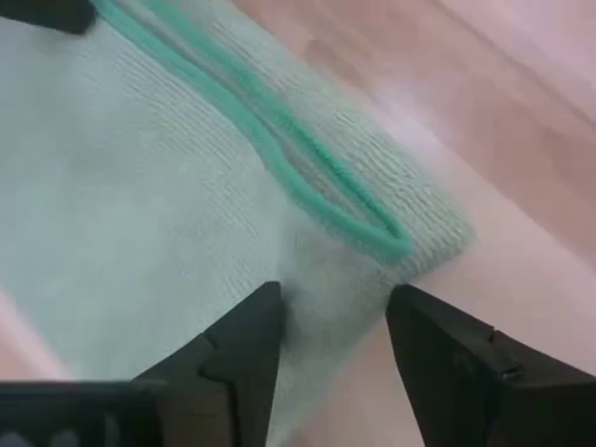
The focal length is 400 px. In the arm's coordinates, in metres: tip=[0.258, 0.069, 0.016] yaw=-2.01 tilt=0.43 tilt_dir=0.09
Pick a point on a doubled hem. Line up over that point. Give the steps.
Doubled hem: pixel (375, 236)
Going straight down, the gripper lands at: (340, 285)
Gap right in the picture ~ 0.011 m
Gap up in the picture ~ 0.015 m
Picture right, in the arm's axes = (cos(yaw), sin(yaw)) = (cos(-2.01), sin(-2.01)) = (-0.425, -0.905)
Picture up, in the arm's axes = (-sin(yaw), cos(yaw)) = (0.905, -0.425)
Move = gap right * picture right + gap up * picture up = 0.011 * (-0.425, -0.905) + 0.015 * (0.905, -0.425) = (0.009, -0.016) m
New position = tip + move = (0.258, 0.069) + (0.009, -0.016) = (0.267, 0.053) m
Distance to move = sqrt(0.009**2 + (-0.016)**2) = 0.018 m
Already lined up (within 0.02 m)? 0.018 < 0.02, so yes
